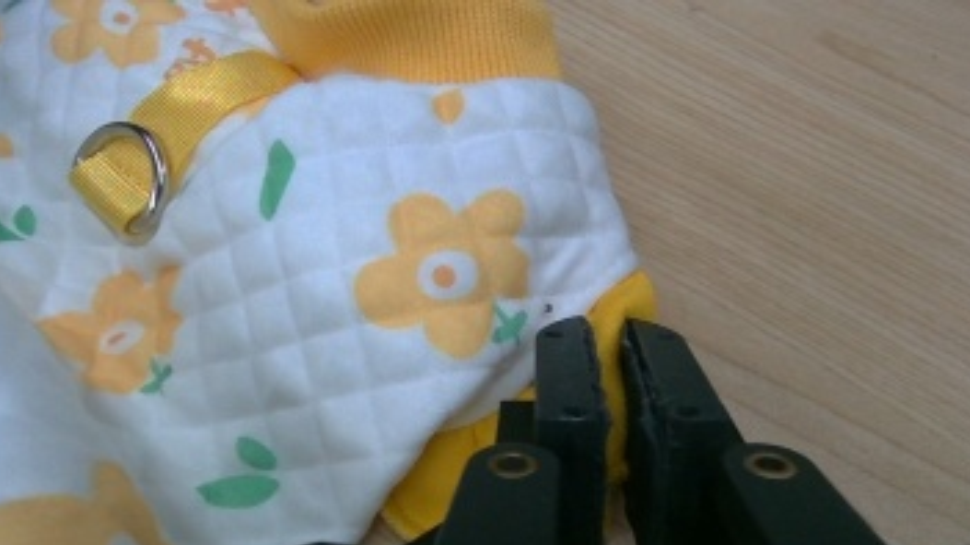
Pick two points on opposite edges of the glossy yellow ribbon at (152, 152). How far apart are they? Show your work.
Actual span ≈ 4.3 cm
Opposite edges: (96, 212), (246, 54)
Span in the image = √((246 - 96)² + (212 - 54)²) = 218 px
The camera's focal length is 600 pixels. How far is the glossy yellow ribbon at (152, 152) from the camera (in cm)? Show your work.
Distance = focal length · actual span / span in the image = 600 · 4.3 / 218 = 11.8 cm
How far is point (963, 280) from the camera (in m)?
0.126
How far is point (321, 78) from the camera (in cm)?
11.6
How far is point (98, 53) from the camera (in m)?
0.128
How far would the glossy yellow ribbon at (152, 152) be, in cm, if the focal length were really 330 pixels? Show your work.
Distance = focal length · actual span / span in the image = 330 · 4.3 / 218 = 6.5 cm
